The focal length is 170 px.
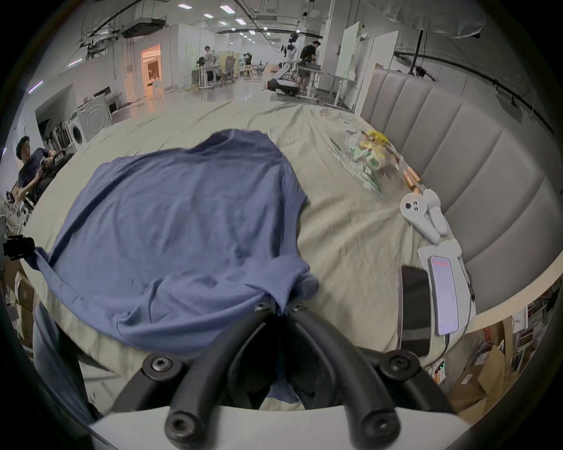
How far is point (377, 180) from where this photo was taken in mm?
377

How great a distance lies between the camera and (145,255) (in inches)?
8.11

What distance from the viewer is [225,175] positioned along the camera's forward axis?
330mm

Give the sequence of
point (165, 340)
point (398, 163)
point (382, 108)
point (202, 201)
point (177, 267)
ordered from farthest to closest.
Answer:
point (382, 108)
point (398, 163)
point (202, 201)
point (177, 267)
point (165, 340)

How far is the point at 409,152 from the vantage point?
470 mm

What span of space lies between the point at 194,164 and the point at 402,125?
752 mm

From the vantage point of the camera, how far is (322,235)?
266 mm

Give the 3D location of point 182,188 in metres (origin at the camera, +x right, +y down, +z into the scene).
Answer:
(-0.202, -0.075, 0.297)

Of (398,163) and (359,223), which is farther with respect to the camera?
(398,163)

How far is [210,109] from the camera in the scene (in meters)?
0.624

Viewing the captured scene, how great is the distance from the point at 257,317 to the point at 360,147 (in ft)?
1.609

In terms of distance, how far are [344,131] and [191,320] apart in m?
0.715

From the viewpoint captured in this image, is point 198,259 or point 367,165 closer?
point 198,259

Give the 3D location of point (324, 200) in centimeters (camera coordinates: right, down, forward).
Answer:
(8.3, -4.9, 31.5)

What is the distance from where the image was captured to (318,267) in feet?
0.762

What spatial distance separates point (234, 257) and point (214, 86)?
569.4 cm

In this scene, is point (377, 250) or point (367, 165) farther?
point (367, 165)

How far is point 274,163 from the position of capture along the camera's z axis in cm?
36.5

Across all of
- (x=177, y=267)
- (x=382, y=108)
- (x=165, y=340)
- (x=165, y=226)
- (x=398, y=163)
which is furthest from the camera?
(x=382, y=108)

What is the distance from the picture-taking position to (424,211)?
28.4cm

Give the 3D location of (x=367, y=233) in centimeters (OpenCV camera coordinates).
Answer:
(15.7, 1.6, 27.8)

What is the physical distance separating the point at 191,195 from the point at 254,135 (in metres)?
0.227

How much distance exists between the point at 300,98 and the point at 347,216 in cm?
382.6
